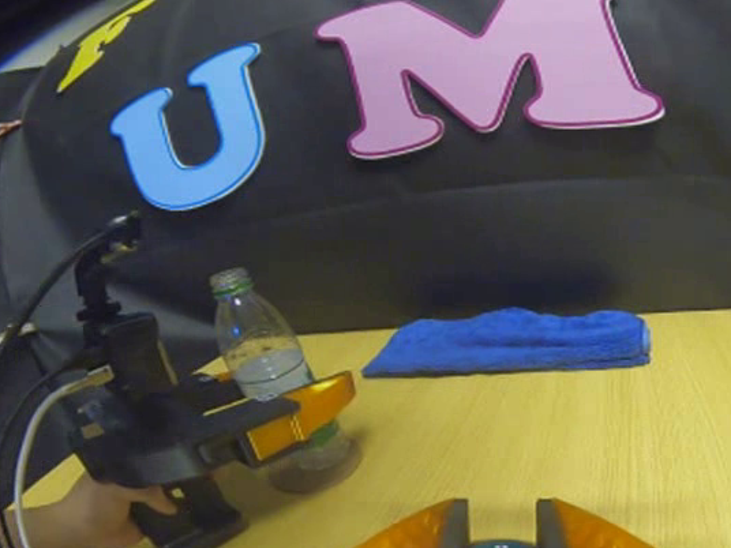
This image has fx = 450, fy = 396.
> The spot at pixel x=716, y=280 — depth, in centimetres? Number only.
45.7
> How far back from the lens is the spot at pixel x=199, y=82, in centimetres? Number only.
62.5
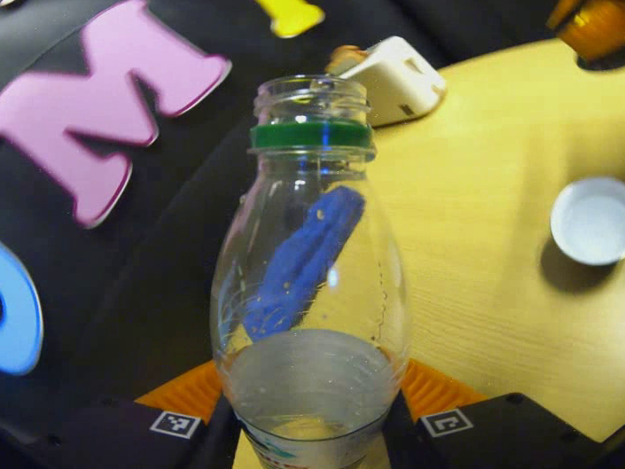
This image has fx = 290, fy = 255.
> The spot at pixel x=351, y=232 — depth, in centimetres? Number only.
7.3
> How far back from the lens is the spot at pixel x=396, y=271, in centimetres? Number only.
8.1
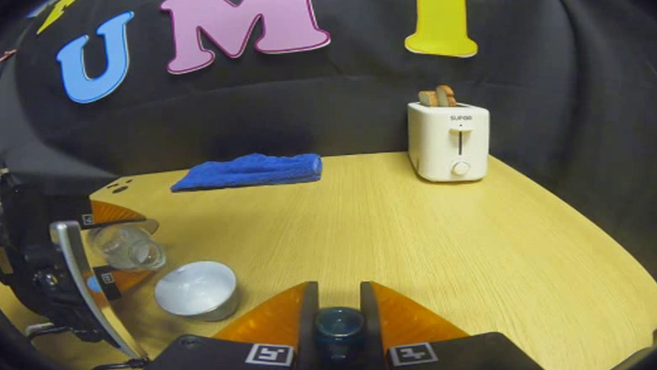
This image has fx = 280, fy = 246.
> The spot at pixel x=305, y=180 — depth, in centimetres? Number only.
57.4
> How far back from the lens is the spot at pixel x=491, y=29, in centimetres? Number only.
46.2
